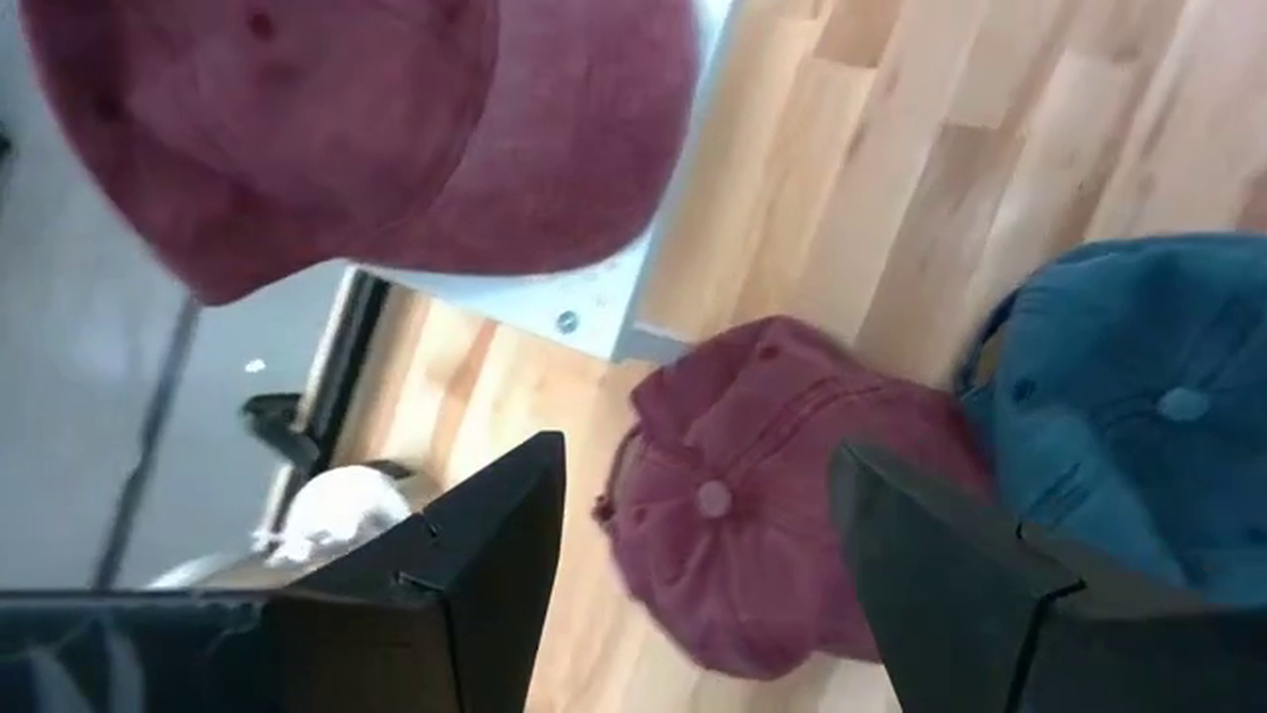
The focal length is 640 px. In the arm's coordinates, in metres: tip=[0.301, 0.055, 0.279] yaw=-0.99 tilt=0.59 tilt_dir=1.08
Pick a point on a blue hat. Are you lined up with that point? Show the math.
Blue hat: at (1115, 407)
Where the gripper would land: (788, 471)
Error right in the image ≈ 0.139 m
Error up in the image ≈ 0.028 m
Image right, in the arm's axes = (cos(yaw), sin(yaw)) = (cos(-0.99), sin(-0.99)) = (0.549, -0.836)
Image up, in the arm's axes = (-sin(yaw), cos(yaw)) = (0.836, 0.549)
Move = error right × image right + error up × image up = 0.139 × (0.549, -0.836) + 0.028 × (0.836, 0.549) = (0.100, -0.101) m
New position = tip + move = (0.301, 0.055) + (0.100, -0.101) = (0.401, -0.046) m
Distance to move = √(0.100² + (-0.101)²) = 0.142 m
Lined up (within 0.02 m)? 0.142 ≥ 0.02, so no
